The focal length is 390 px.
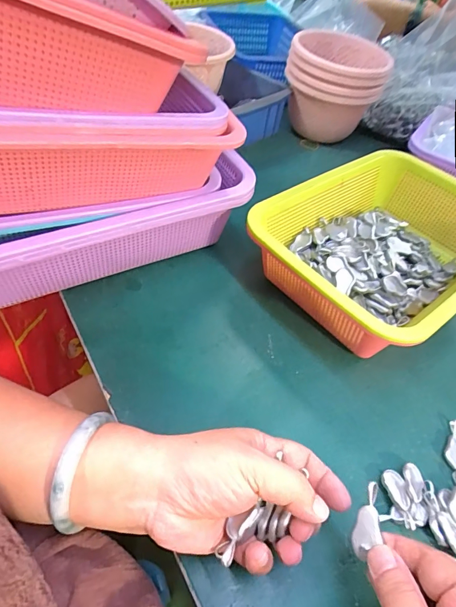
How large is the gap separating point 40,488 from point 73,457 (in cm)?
2.9

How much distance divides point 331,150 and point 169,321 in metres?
0.448

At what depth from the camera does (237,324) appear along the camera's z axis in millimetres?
382

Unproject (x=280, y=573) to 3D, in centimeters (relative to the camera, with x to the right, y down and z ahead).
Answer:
(3.4, 17.7, 25.4)

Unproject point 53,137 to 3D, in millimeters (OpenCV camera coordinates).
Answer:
(-115, -110, 256)

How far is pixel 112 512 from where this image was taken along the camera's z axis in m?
0.216

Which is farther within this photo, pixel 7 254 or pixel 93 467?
pixel 7 254

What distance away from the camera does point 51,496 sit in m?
0.208

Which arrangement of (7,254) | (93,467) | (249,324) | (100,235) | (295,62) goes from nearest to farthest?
(93,467)
(7,254)
(100,235)
(249,324)
(295,62)

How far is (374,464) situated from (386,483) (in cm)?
1.7

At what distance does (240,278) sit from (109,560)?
0.274 m

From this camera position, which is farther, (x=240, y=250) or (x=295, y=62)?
(x=295, y=62)

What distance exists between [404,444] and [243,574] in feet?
0.529

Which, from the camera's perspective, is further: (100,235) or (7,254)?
(100,235)

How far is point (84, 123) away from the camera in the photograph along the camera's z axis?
26.3cm

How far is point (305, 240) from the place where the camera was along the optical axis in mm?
423

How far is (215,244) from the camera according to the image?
450 millimetres

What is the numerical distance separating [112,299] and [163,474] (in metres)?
0.215

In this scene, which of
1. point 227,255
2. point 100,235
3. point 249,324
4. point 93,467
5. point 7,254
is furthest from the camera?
point 227,255

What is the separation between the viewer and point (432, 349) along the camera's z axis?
38.5 cm

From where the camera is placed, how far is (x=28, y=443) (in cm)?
22.5

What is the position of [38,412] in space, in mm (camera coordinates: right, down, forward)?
(-116, 67, 238)

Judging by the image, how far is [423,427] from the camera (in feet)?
1.079
